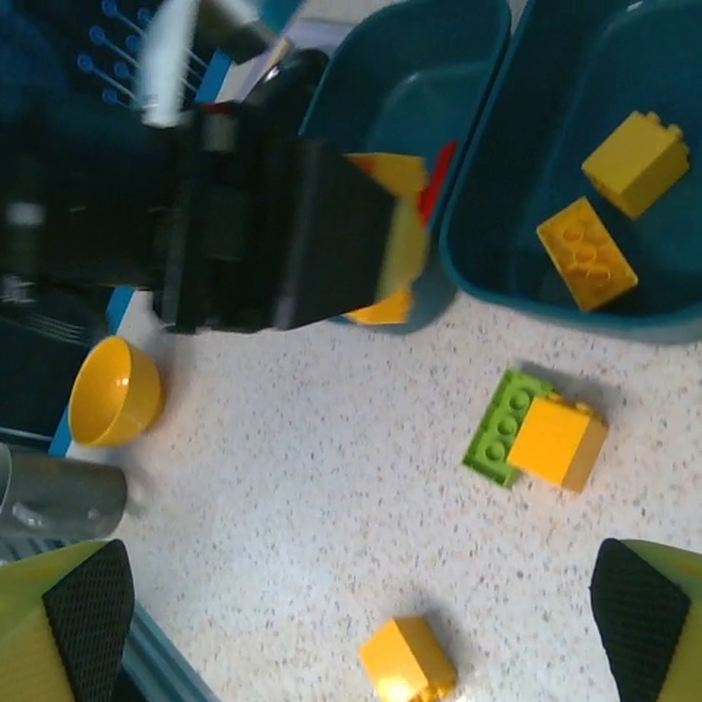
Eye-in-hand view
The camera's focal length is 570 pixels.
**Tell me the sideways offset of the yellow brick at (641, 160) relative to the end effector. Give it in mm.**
149 millimetres to the right.

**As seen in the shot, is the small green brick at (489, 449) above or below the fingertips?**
Above.

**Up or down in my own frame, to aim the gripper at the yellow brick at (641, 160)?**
Up.

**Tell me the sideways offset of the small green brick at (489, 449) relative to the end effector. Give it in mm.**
77 millimetres to the right.

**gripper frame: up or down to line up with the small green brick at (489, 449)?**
Down.

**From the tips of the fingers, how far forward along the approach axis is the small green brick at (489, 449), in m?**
Roughly 0.208 metres.

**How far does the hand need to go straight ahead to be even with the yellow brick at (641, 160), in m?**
Roughly 0.246 metres.

